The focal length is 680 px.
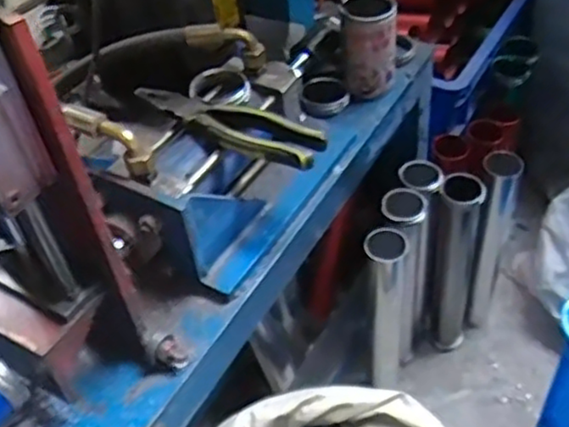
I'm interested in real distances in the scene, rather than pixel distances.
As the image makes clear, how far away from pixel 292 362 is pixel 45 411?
504 millimetres

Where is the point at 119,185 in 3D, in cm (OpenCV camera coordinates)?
(-13.8, -2.5, 58.3)

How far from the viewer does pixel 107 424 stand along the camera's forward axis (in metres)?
0.550

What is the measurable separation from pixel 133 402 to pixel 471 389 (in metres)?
0.646

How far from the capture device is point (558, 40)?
104.1cm

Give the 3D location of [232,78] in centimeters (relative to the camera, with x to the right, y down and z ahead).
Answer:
(-5.1, -13.6, 67.8)

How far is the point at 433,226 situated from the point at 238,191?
1.039 feet

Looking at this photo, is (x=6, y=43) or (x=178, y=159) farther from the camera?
(x=178, y=159)

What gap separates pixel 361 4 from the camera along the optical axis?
74.6 centimetres

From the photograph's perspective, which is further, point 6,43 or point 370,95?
point 370,95

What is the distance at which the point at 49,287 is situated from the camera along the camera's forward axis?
1.643 ft

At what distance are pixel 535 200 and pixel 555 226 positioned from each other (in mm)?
149

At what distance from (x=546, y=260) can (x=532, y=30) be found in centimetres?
37.4

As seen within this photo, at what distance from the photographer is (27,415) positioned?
0.560 metres

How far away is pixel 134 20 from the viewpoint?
0.791m

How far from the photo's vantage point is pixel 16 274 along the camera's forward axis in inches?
20.31

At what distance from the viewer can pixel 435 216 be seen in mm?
872

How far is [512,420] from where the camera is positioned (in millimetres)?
1001

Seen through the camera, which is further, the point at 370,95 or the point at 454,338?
the point at 454,338

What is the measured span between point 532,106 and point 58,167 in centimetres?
92.0

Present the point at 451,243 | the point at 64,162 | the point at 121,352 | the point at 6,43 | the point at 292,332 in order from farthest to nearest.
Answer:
the point at 292,332 > the point at 451,243 > the point at 121,352 > the point at 64,162 > the point at 6,43

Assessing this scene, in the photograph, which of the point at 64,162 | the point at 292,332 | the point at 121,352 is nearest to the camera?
the point at 64,162

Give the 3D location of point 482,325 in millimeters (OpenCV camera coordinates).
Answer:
(328, 185, 1110)
